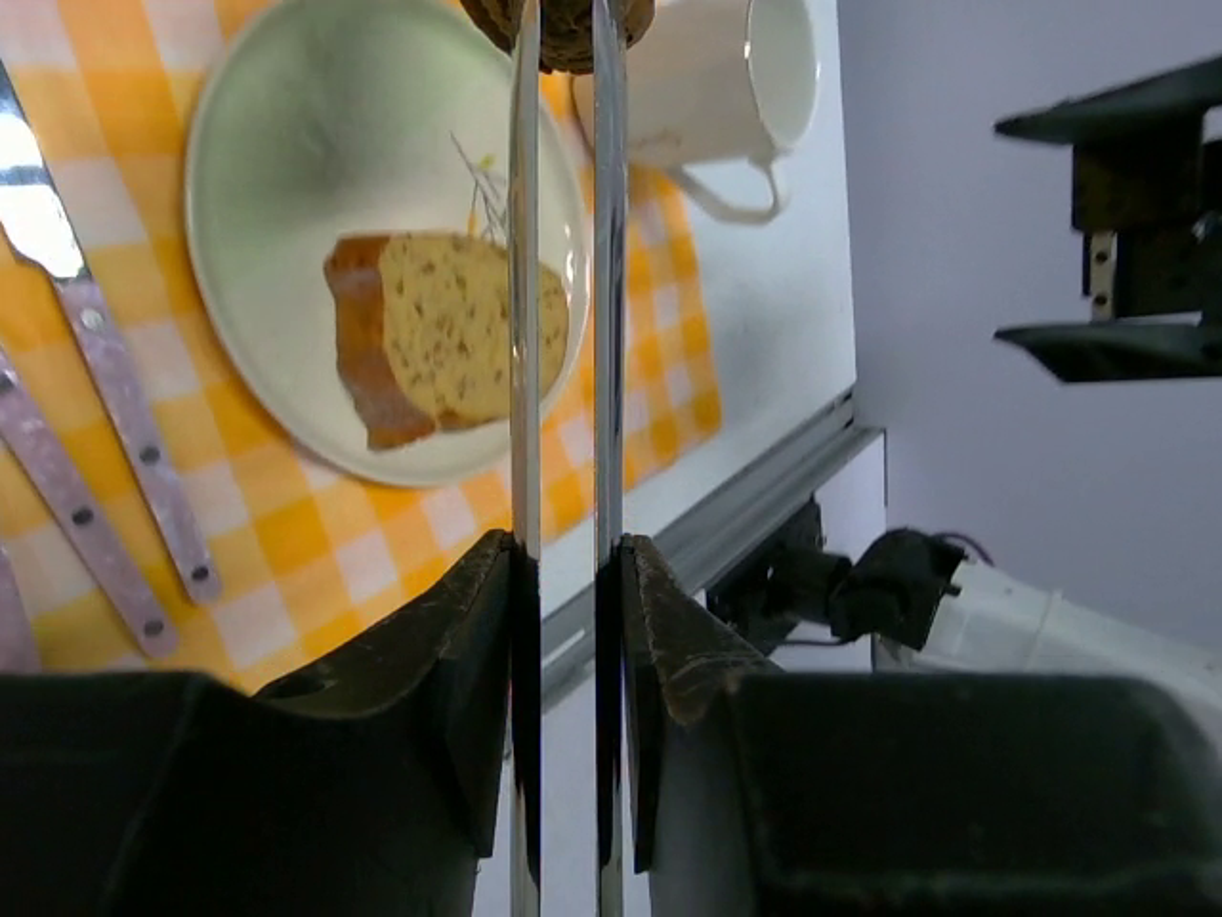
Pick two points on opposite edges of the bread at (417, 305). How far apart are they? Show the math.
Physical size ≈ 8.1 cm
Opposite edges: (414, 233), (425, 435)
Size in pixels = √((425 − 414)² + (435 − 233)²) = 202 px
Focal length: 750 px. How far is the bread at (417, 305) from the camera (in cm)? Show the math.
Distance from the camera = focal length × physical size / size in pixels = 750 × 8.1 / 202 = 30.1 cm
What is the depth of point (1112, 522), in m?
0.74
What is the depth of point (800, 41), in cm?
37.5
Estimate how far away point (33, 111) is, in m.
0.22
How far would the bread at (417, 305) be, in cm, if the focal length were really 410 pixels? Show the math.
Distance from the camera = focal length × physical size / size in pixels = 410 × 8.1 / 202 = 16.4 cm
